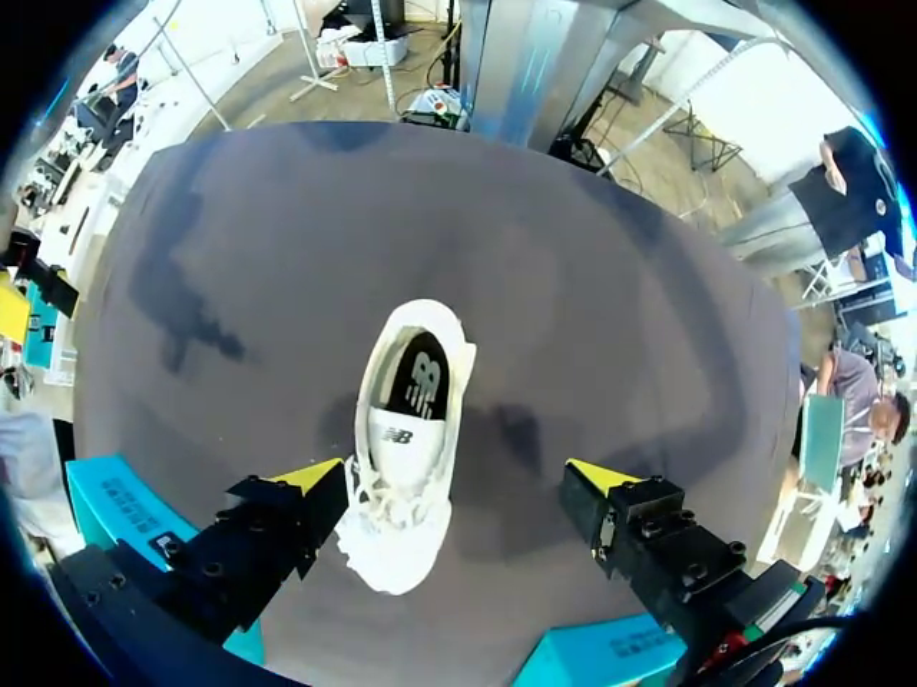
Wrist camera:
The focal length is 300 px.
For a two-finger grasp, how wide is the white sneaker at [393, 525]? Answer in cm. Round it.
7
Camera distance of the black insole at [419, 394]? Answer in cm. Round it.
27
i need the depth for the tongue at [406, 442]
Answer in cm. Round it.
21
